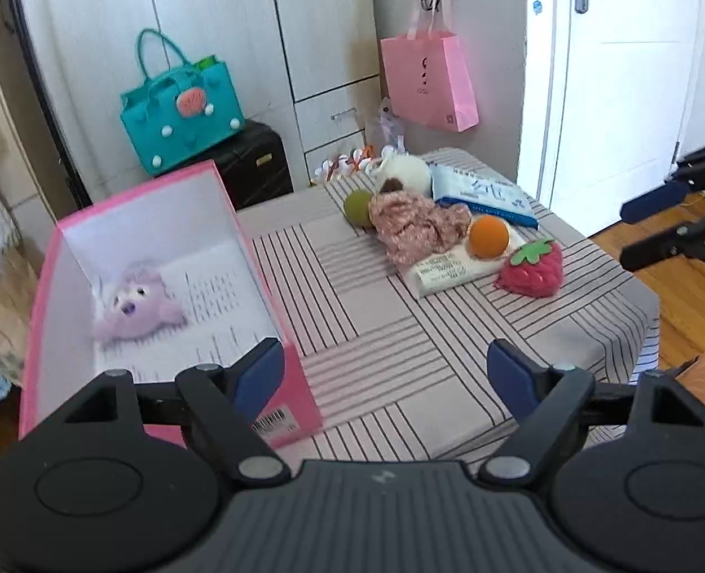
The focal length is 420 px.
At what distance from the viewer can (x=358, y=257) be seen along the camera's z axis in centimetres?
45.5

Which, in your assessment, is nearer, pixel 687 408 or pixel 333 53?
pixel 687 408

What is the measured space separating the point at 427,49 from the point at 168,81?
672 mm

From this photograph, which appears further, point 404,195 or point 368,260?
point 368,260

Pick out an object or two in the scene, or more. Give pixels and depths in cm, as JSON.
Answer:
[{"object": "orange ball", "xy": [488, 237], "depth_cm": 38.8}, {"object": "open pink box", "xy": [176, 250], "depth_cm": 47.1}, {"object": "white door", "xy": [622, 41], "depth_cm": 84.5}, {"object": "red strawberry toy", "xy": [534, 270], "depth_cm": 36.1}, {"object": "counter", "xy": [379, 306], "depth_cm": 40.1}, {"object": "pink crumpled cloth", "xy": [416, 227], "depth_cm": 40.3}]

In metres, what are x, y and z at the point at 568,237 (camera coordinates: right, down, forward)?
(0.247, -0.053, 0.437)

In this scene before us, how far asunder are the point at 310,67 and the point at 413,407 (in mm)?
1187

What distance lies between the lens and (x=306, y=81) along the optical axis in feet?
4.001

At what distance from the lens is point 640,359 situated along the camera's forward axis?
0.348 metres

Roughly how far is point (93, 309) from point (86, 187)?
0.803 metres

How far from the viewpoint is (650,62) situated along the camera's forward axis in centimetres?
93.2

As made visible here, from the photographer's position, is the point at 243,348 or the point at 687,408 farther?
the point at 243,348

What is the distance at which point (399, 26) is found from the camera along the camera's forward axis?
1132 millimetres

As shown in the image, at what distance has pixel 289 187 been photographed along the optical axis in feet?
3.804

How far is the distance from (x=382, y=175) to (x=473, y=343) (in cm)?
21.8

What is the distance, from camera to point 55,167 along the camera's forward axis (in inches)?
43.62

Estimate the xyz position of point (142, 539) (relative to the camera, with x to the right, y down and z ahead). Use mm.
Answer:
(-27, 33, 42)

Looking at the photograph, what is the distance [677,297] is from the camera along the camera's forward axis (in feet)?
3.631
